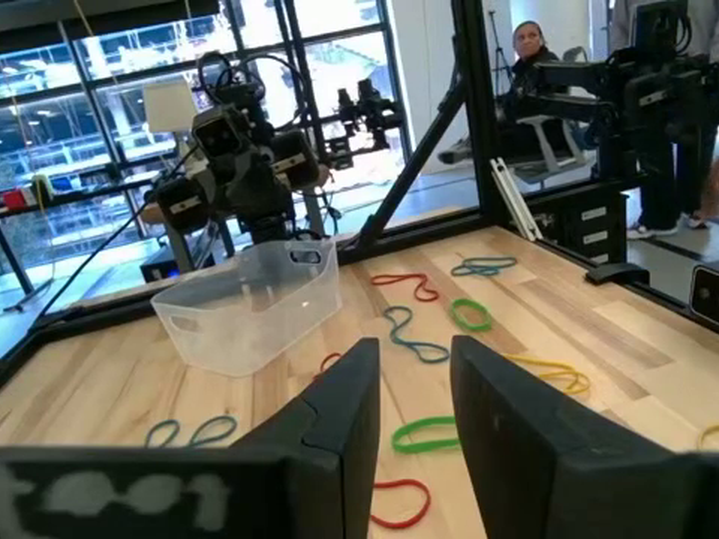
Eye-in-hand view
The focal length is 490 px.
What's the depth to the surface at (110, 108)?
It's about 3.554 m away.
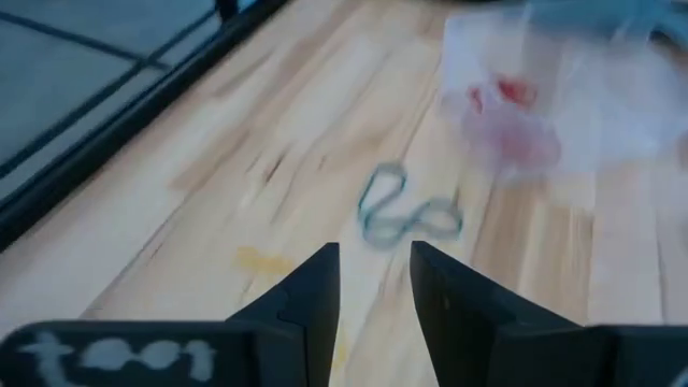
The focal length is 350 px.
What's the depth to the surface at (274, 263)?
It's about 0.255 m away.
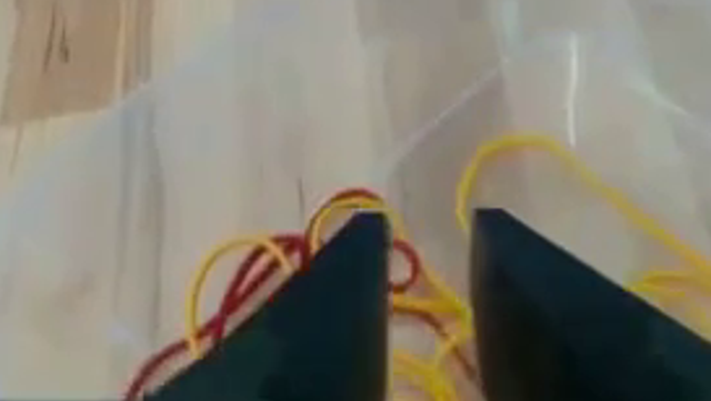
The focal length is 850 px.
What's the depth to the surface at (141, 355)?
It's about 0.245 m away.
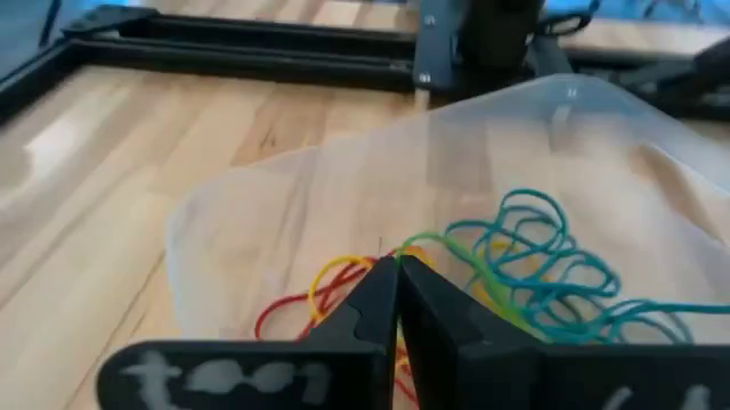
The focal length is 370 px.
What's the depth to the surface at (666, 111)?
It's about 0.283 m away.
